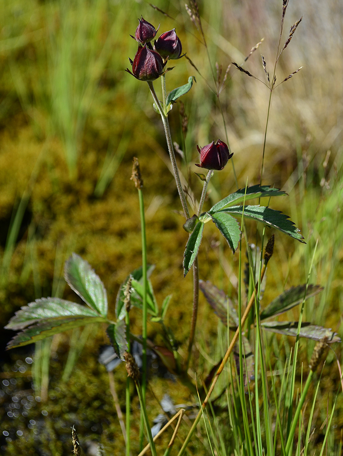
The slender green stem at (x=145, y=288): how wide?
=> 0.2 cm
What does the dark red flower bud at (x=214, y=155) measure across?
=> 1.5 cm
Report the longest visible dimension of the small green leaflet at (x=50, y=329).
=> 4.5 cm
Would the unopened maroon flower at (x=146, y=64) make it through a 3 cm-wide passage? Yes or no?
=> yes
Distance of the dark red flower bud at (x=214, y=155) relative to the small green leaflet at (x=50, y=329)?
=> 10.9 cm
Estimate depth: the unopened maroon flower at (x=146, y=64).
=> 22.7 cm
